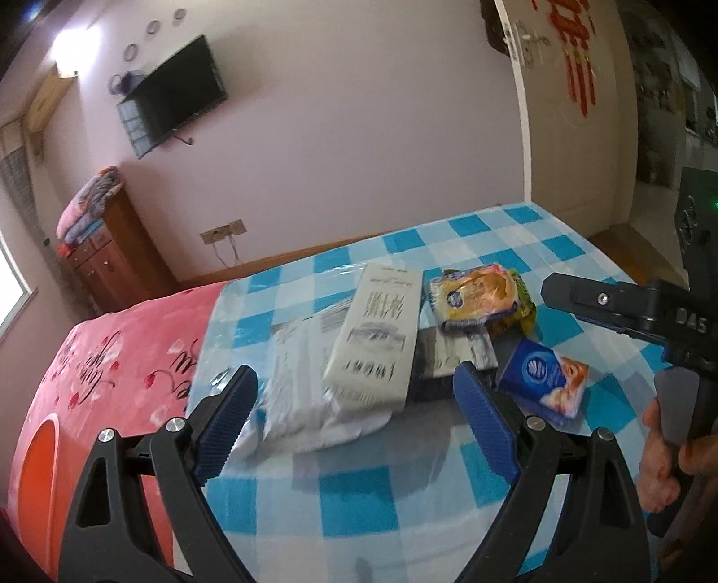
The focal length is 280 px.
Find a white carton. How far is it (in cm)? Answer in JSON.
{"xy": [377, 340], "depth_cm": 18.3}
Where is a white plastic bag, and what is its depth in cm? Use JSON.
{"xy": [310, 390], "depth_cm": 18.9}
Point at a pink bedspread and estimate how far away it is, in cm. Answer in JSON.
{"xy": [125, 350], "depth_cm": 58.3}
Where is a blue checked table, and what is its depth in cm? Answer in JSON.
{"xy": [359, 498], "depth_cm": 16.4}
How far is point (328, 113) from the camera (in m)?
1.10
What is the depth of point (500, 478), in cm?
14.7
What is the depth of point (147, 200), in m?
1.40
